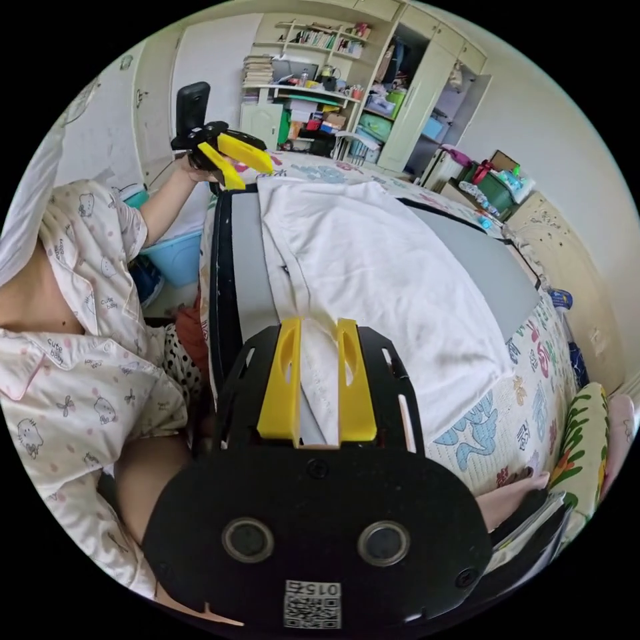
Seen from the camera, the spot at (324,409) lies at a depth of 8.8 inches.
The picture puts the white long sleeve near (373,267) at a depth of 13.2 inches.
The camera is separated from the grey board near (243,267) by 11.7 inches.
